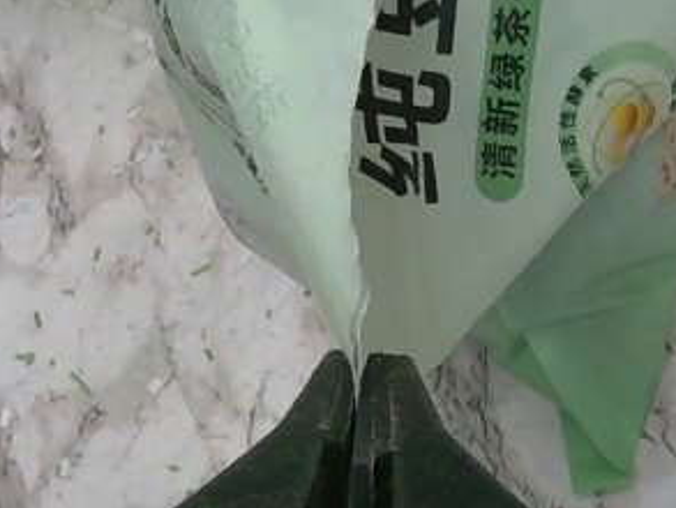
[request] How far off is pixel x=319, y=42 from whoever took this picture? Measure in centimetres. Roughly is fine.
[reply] 15 cm.
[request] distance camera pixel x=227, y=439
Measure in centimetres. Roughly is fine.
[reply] 33 cm.
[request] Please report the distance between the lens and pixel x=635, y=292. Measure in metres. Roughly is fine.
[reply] 0.27 m.
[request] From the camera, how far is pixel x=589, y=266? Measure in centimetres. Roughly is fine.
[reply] 26 cm.
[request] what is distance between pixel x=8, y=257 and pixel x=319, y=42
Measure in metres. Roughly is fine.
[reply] 0.29 m.
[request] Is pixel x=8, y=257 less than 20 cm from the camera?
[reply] Nope.
